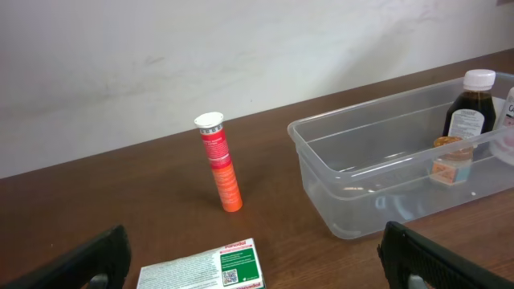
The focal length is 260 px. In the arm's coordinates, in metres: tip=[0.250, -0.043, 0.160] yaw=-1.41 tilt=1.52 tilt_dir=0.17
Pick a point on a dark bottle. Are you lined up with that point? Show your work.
Dark bottle: pixel (470, 115)
Spot straight below the gripper: below the picture
Offset right in the picture ≈ 0.273 m
Offset up in the picture ≈ 0.259 m
Picture right, in the arm's axes = (cos(yaw), sin(yaw)) = (cos(-1.41), sin(-1.41)) = (0.160, -0.987)
Picture up, in the arm's axes = (-sin(yaw), cos(yaw)) = (0.987, 0.160)
Move = offset right * picture right + offset up * picture up = 0.273 * (0.160, -0.987) + 0.259 * (0.987, 0.160) = (0.299, -0.228) m
Goal = tip + move = (0.250, -0.043) + (0.299, -0.228) = (0.549, -0.271) m
Length of the move = sqrt(0.299^2 + (-0.228)^2) = 0.376 m
Lined up (within 0.02 m)? 0.376 >= 0.02, so no
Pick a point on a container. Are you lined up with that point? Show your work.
Container: pixel (366, 152)
Spot straight below the gripper: below the picture
Offset right in the picture ≈ 0.138 m
Offset up in the picture ≈ 0.264 m
Picture right, in the arm's axes = (cos(yaw), sin(yaw)) = (cos(-1.41), sin(-1.41)) = (0.160, -0.987)
Picture up, in the arm's axes = (-sin(yaw), cos(yaw)) = (0.987, 0.160)
Move = offset right * picture right + offset up * picture up = 0.138 * (0.160, -0.987) + 0.264 * (0.987, 0.160) = (0.283, -0.094) m
Goal = tip + move = (0.250, -0.043) + (0.283, -0.094) = (0.533, -0.137) m
Length of the move = sqrt(0.283^2 + (-0.094)^2) = 0.298 m
Lined up (within 0.02 m)? 0.298 >= 0.02, so no
